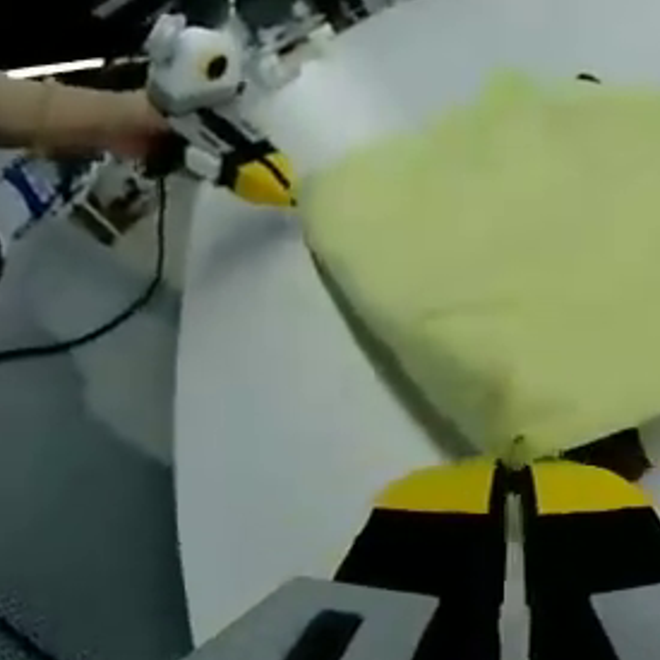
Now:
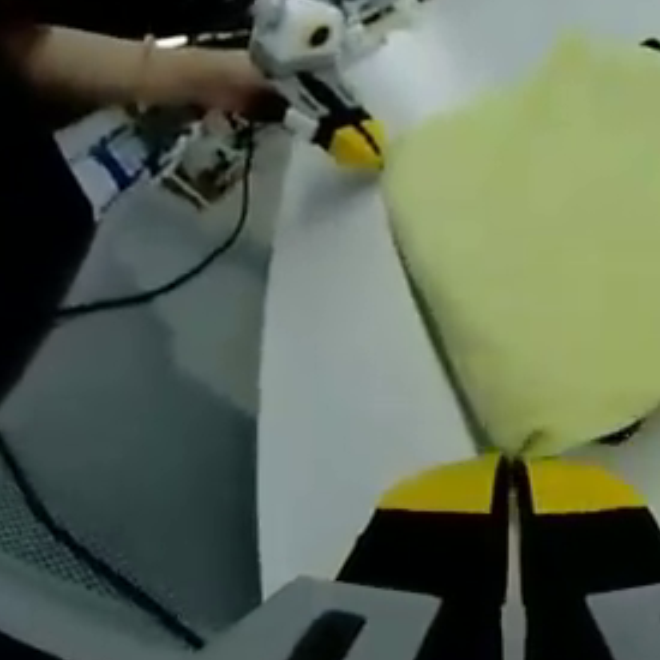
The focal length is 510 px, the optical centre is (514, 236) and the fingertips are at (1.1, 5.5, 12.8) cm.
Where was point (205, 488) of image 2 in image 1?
[123, 547]
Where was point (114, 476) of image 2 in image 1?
[33, 539]
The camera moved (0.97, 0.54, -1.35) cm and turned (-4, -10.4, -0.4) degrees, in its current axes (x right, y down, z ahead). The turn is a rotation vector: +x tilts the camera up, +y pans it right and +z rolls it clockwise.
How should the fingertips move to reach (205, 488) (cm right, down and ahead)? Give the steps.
In image 1: (123, 547)
Lens distortion: too large to triangulate
Estimated depth: about 21.7 cm
Right of the camera: about -17.0 cm
Down from the camera: about 13.9 cm
Offset = (right, down, depth) - fingertips = (-17.0, 13.9, 21.7) - (1.1, 5.5, 12.8) = (-18.1, 8.4, 8.9) cm
Is that point where the fingertips would close? no
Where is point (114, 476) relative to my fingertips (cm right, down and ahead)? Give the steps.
In image 1: (33, 539)
Lens distortion: too large to triangulate
Estimated depth: about 18.3 cm
Right of the camera: about -21.0 cm
Down from the camera: about 12.6 cm
Offset = (right, down, depth) - fingertips = (-21.0, 12.6, 18.3) - (1.1, 5.5, 12.8) = (-22.1, 7.1, 5.5) cm
Is that point where the fingertips would close? no
